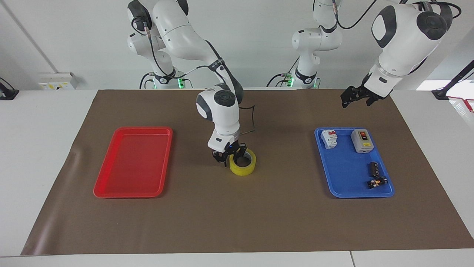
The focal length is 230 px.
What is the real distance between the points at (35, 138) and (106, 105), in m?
0.325
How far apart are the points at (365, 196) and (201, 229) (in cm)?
64.2
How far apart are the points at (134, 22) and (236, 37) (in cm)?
101.4
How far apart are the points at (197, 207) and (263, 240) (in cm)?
27.3
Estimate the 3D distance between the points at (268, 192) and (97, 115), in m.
0.897
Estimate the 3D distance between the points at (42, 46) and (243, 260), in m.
1.997
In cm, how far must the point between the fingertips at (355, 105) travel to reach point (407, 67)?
24.7
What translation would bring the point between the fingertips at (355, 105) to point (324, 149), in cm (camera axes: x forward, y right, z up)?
20.4, -3.1, -17.3
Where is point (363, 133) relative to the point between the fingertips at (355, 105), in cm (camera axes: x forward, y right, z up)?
20.7, 14.4, -10.0
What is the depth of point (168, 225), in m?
0.829
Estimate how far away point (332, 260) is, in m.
0.774
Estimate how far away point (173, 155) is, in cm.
99.6
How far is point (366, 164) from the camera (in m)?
0.984
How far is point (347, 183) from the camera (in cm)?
93.4
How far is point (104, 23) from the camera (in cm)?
154.8
